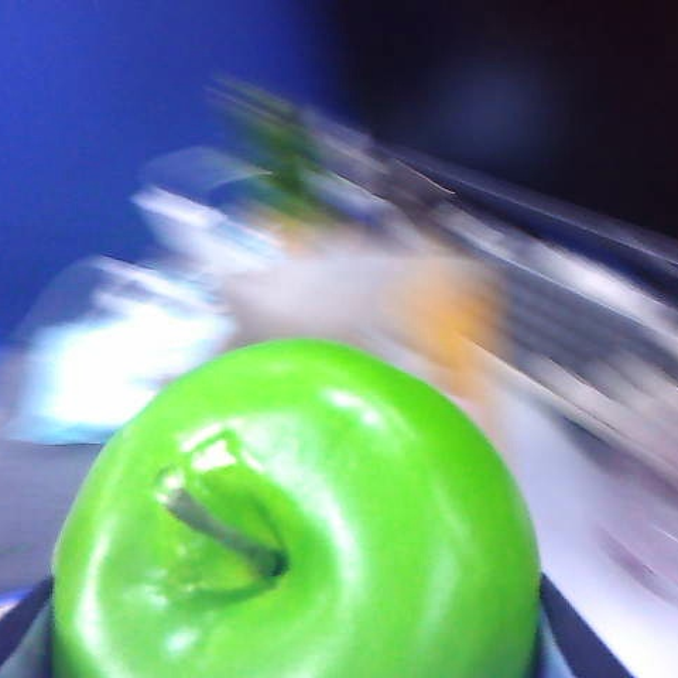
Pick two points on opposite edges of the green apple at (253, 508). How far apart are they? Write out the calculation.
Actual span ≈ 6.7 cm
Edge pixels: (72, 508), (526, 508)
Span in the image = 526 - 72 = 454 px
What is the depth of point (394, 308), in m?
0.321
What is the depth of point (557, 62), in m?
0.395
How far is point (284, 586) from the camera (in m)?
0.082
